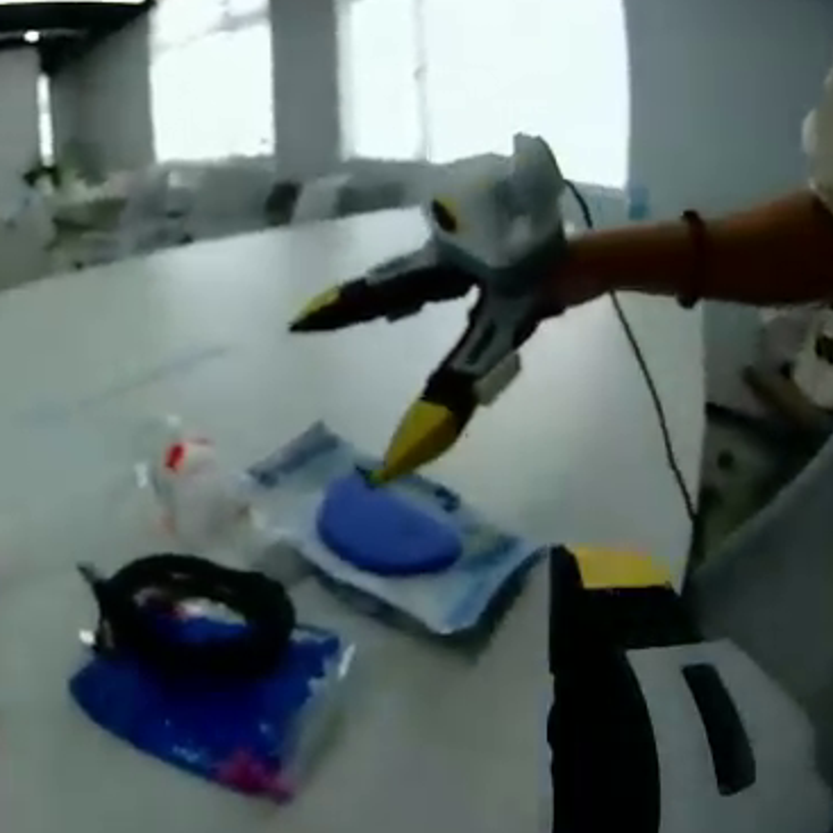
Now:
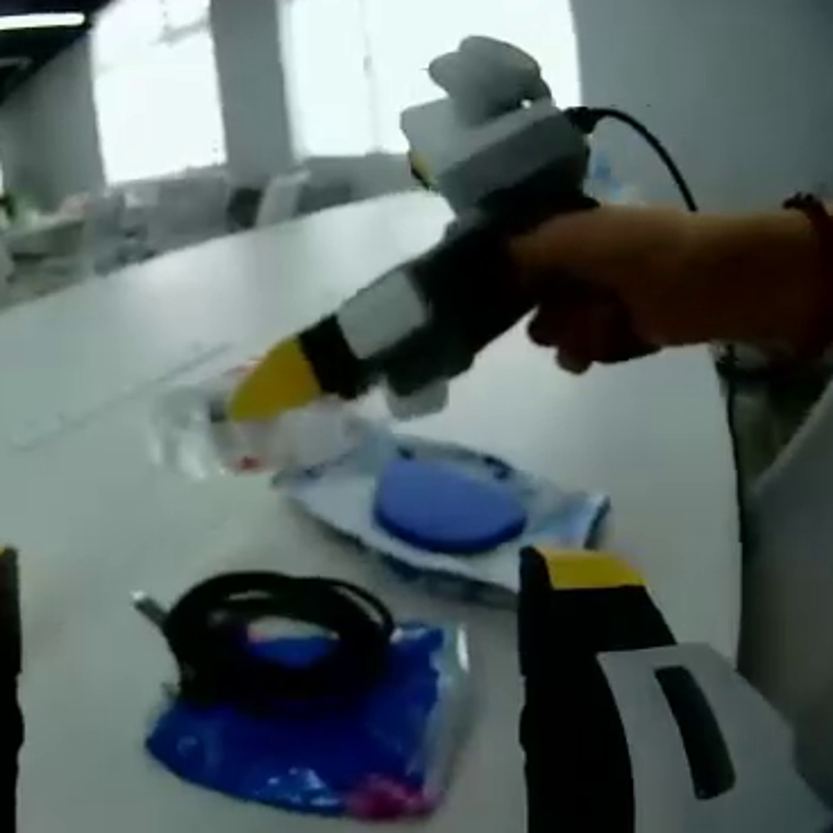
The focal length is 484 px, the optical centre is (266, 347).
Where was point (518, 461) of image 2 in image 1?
[467, 495]
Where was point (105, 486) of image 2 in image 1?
[90, 465]
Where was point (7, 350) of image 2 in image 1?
[29, 324]
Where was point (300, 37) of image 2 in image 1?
[356, 38]
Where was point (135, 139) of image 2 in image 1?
[186, 121]
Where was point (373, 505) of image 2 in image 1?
[317, 517]
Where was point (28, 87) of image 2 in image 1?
[85, 58]
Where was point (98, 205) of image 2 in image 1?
[142, 184]
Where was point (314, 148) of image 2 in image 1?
[359, 150]
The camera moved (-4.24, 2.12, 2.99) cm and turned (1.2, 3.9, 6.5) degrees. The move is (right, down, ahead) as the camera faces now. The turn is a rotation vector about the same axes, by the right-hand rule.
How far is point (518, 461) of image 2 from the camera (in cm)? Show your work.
Same point in image 1: (467, 495)
Lens distortion: too large to triangulate
Depth by eye ≈ 32.5 cm
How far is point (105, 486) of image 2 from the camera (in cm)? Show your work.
Same point in image 1: (90, 465)
Lens distortion: too large to triangulate
Depth by eye ≈ 36.2 cm
